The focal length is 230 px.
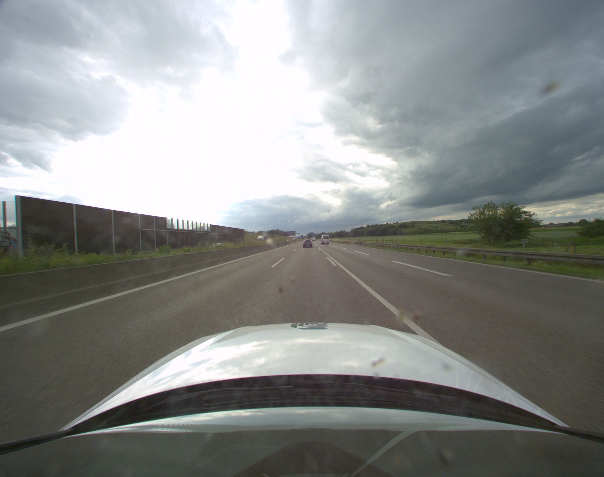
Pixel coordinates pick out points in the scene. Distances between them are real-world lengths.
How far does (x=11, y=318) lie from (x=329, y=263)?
483 inches

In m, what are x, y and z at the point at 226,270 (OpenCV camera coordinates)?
(-4.09, 1.72, 11.65)

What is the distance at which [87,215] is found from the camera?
2803 centimetres

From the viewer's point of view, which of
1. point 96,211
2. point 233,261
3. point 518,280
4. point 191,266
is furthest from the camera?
point 96,211

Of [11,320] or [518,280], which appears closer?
[11,320]

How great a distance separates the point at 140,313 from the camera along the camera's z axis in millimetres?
4962

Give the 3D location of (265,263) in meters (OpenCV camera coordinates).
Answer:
(-2.72, 1.72, 15.19)

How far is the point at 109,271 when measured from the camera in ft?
24.0

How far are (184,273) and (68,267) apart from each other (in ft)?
15.6

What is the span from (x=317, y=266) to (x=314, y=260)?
152 inches

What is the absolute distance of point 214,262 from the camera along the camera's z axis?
49.7 ft

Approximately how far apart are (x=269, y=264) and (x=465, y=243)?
51338 mm

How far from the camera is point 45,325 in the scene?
4356 millimetres

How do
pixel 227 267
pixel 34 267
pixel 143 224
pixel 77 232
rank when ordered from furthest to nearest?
pixel 143 224
pixel 77 232
pixel 227 267
pixel 34 267

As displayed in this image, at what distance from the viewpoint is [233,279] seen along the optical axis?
9040 millimetres

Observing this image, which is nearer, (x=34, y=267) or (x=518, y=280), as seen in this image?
(x=34, y=267)

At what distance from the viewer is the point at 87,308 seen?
216 inches

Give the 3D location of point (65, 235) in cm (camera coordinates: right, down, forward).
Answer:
(-2700, -20, 2531)

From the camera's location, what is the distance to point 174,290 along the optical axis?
735 centimetres

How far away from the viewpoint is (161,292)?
7.05 metres

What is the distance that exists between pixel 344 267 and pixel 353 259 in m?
4.69

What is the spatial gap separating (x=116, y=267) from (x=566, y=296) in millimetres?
12851

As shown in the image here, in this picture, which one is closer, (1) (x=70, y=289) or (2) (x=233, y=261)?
(1) (x=70, y=289)
